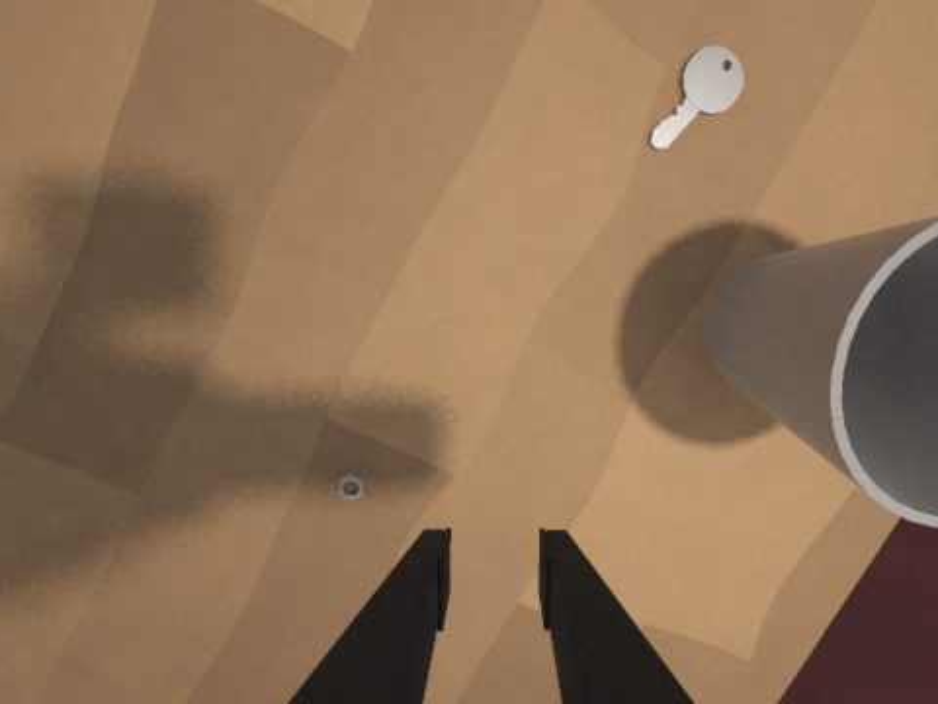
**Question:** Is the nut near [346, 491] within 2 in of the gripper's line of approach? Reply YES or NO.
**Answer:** NO

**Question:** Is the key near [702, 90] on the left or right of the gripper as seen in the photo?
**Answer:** right

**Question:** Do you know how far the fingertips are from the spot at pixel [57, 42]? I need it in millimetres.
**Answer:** 228 mm

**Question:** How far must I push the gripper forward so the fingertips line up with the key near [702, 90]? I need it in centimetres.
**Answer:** 9.4 cm

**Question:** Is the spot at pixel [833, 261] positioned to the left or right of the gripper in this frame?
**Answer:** right

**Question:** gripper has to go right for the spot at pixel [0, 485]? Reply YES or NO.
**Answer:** NO

